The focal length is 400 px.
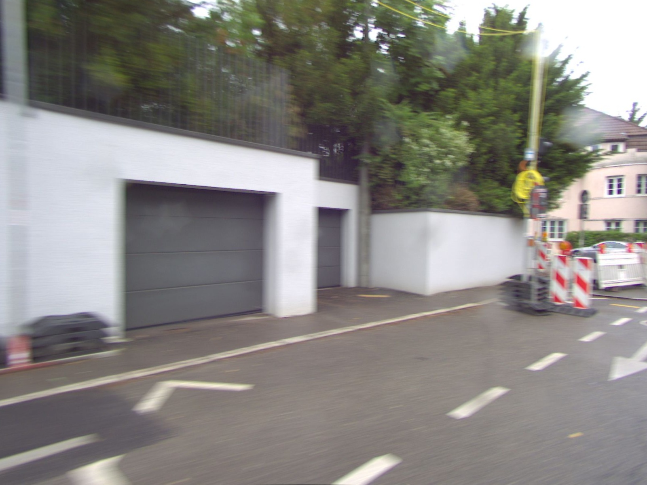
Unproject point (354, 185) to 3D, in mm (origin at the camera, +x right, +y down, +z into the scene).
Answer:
(849, -1520, 11131)

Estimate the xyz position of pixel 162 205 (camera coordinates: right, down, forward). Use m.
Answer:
(-2.40, -0.53, 5.84)

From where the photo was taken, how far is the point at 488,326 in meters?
6.94

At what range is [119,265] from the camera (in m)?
5.40

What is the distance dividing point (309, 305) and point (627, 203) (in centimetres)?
3177

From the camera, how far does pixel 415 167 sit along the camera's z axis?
10.3 metres

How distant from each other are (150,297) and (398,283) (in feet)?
21.6

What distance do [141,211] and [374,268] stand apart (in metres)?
6.91

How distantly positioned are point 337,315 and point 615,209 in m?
31.4

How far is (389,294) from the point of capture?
10.7 meters

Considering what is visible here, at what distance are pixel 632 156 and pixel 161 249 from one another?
34.7m

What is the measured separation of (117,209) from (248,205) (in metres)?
2.23

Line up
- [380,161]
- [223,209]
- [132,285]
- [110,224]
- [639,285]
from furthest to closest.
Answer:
[639,285] → [380,161] → [223,209] → [132,285] → [110,224]

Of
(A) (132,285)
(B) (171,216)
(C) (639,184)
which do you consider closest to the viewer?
(A) (132,285)

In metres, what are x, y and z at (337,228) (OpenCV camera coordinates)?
(0.37, -0.39, 11.15)

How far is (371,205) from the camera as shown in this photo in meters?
12.1

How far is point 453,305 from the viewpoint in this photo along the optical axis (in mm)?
8593

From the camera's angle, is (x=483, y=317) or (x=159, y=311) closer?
(x=159, y=311)

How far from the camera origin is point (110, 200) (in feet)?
16.4

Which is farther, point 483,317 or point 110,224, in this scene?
point 483,317

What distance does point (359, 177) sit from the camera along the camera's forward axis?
11.0 meters

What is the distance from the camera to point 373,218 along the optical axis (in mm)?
11166

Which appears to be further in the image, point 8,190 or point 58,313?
point 58,313
